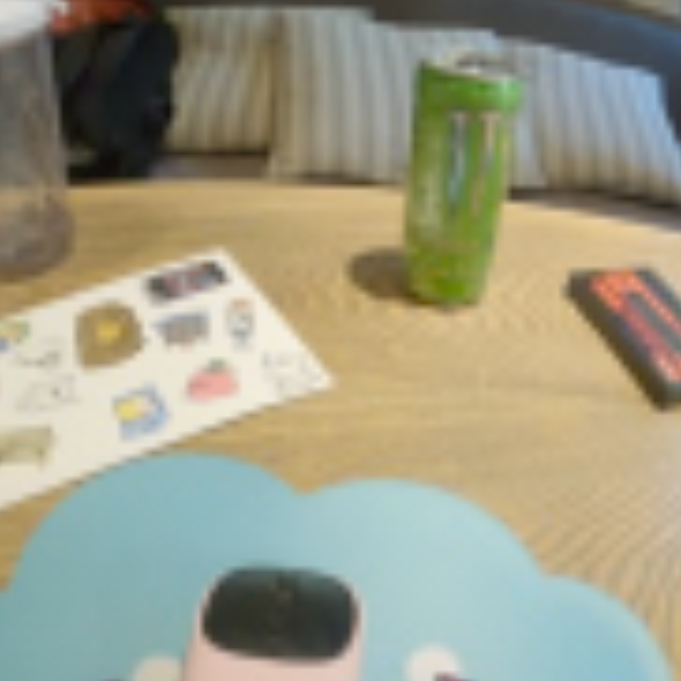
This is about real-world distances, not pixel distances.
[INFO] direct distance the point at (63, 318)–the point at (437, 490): 25.3 cm
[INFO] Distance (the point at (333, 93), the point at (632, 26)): 73.4 cm
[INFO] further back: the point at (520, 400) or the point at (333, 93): the point at (333, 93)
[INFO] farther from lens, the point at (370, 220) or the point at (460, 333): the point at (370, 220)
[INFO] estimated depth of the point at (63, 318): 38.8 cm
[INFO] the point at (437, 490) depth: 29.5 cm
